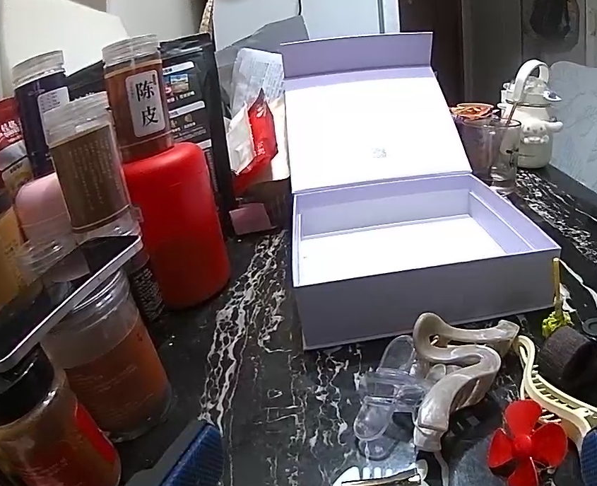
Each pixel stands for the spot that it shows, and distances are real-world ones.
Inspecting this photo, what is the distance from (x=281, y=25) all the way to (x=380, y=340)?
0.594 meters

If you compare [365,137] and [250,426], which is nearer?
[250,426]

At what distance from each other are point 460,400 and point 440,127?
41.1cm

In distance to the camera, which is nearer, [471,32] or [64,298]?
[64,298]

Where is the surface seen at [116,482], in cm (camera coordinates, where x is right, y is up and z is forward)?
(-13.0, -14.9, 23.9)

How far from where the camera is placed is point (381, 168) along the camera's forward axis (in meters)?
0.520

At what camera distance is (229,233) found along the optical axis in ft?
1.893

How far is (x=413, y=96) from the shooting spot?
1.892 feet

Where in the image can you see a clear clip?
(383, 400)

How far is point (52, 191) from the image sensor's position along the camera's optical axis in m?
0.344

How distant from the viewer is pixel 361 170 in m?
0.520

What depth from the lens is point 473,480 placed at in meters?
0.202

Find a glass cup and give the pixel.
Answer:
(499, 152)

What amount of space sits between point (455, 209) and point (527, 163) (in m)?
0.271

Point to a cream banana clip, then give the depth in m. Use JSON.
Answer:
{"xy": [559, 400], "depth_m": 0.218}

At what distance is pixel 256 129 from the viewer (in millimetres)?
578

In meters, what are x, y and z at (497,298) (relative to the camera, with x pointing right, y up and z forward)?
(0.161, -0.044, 0.325)

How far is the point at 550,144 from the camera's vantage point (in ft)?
2.147

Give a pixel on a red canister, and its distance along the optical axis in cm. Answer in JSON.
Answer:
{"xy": [178, 223], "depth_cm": 40.5}

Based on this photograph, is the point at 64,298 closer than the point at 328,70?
Yes

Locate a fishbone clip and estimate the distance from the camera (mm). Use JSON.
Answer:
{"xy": [383, 484], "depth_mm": 209}

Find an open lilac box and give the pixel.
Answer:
(422, 258)

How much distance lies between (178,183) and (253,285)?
5.26 inches
